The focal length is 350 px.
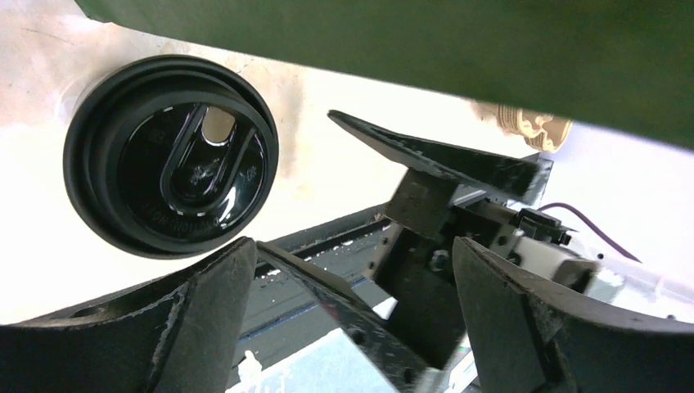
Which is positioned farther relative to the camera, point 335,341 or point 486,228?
point 335,341

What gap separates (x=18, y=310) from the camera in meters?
0.21

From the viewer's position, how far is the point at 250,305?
33.1 cm

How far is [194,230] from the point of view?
15.4 centimetres

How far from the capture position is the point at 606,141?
0.70m

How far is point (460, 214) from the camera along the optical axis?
22.3cm

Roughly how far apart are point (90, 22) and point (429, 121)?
1.086ft

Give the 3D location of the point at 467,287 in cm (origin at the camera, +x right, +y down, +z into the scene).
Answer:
(4.1, 3.3, 12.6)

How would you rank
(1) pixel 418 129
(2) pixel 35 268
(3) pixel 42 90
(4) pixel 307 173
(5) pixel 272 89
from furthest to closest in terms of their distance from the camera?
(1) pixel 418 129
(4) pixel 307 173
(5) pixel 272 89
(2) pixel 35 268
(3) pixel 42 90

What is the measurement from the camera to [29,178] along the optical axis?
0.19 metres

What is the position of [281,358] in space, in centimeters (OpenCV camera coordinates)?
(-7.7, 17.5, 38.1)

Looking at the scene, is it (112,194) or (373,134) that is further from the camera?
(373,134)

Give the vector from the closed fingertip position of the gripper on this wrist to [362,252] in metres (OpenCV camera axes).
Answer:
(0.011, 0.047, 0.271)

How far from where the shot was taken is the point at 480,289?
0.11 m

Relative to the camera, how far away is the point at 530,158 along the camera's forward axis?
70.3 centimetres

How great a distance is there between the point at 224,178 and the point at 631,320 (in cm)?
14.5

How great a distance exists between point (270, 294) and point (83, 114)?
0.828ft

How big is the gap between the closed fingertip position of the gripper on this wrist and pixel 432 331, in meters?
0.09

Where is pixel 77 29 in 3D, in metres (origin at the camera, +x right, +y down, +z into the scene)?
(-0.145, -0.088, 0.184)

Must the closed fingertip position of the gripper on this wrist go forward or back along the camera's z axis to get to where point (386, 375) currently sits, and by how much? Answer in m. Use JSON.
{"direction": "forward", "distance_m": 0.037}

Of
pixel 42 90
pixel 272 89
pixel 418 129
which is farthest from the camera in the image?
pixel 418 129

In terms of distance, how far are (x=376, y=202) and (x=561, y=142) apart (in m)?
0.34

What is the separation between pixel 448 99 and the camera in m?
0.43

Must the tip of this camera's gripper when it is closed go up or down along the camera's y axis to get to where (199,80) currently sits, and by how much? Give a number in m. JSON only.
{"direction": "up", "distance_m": 0.066}

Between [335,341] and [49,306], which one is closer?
[49,306]

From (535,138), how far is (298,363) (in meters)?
0.44

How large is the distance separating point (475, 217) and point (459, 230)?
1.3 cm
